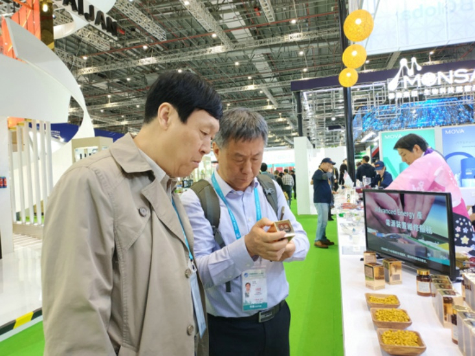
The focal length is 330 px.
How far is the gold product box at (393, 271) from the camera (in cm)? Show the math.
Edge pixels: (392, 258), (392, 284)
Actual size ≈ 10.5 cm
Size in the image = 284 - 258 = 26 px
Depth = focal length × actual size / size in the image = 330 × 10.5 / 26 = 133.3 cm
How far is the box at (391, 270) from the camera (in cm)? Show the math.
Edge pixels: (392, 258), (392, 284)
Actual size ≈ 10.5 cm
Size in the image = 284 - 258 = 26 px
Depth = focal length × actual size / size in the image = 330 × 10.5 / 26 = 133.3 cm
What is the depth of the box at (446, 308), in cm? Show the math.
Edge pixels: (448, 289), (448, 327)
Actual size ≈ 10.9 cm
Size in the image = 327 - 289 = 38 px
Depth = focal length × actual size / size in the image = 330 × 10.9 / 38 = 94.7 cm
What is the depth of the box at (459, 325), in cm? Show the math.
Edge pixels: (466, 307), (453, 341)
Actual size ≈ 9.2 cm
Size in the image = √((466 - 453)² + (341 - 307)²) = 36 px
Depth = focal length × actual size / size in the image = 330 × 9.2 / 36 = 84.3 cm
